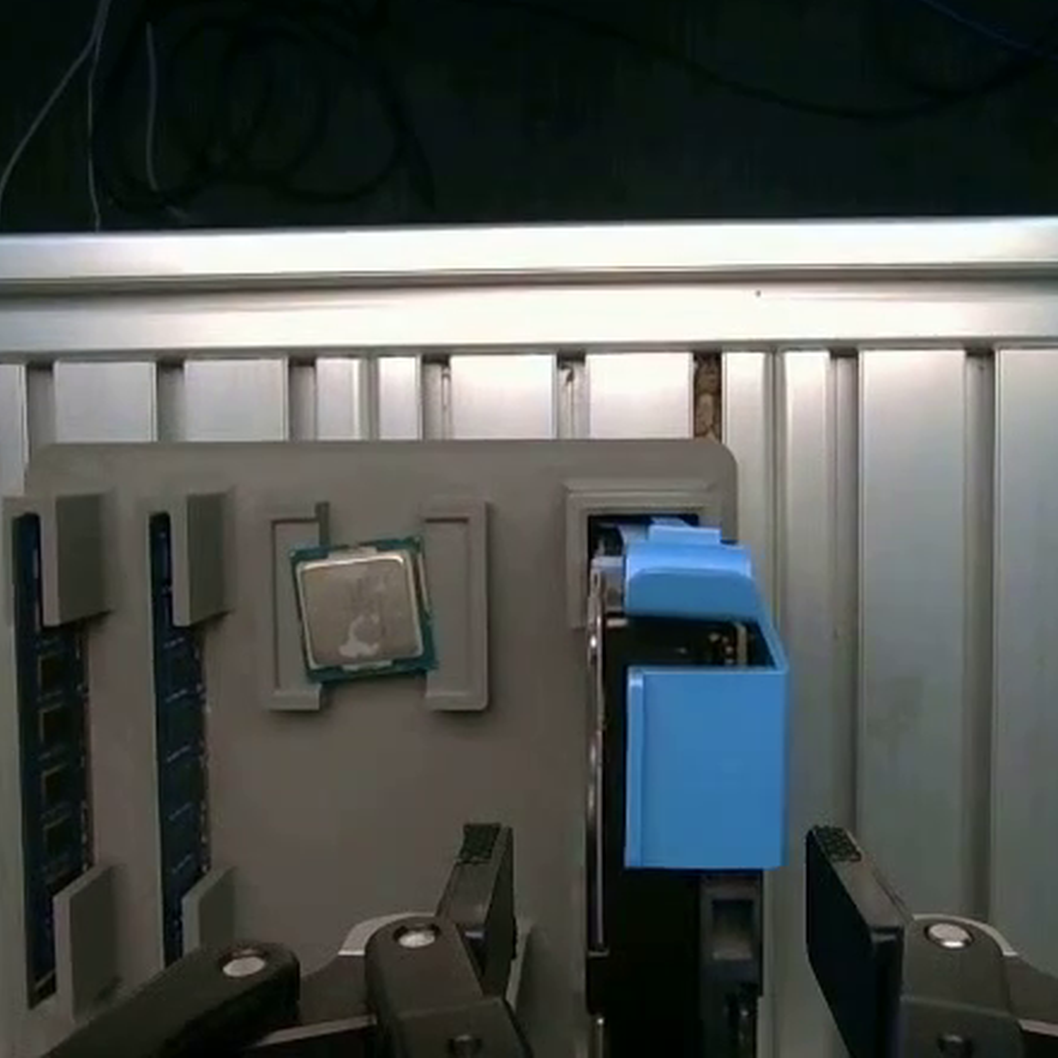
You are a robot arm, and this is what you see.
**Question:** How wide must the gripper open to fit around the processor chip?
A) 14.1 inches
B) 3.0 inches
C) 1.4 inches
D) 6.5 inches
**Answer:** C

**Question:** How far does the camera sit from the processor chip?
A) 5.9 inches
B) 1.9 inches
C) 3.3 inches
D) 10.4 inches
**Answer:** D

